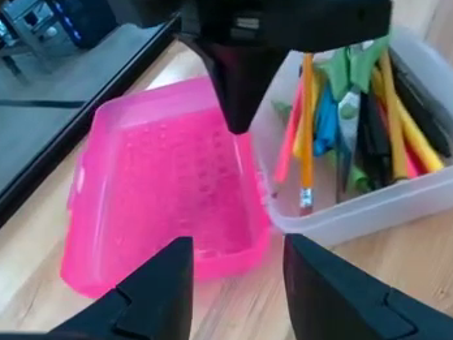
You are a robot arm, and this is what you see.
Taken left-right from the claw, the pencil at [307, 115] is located 62 millimetres to the right.
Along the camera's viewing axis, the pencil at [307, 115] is 291 millimetres out.
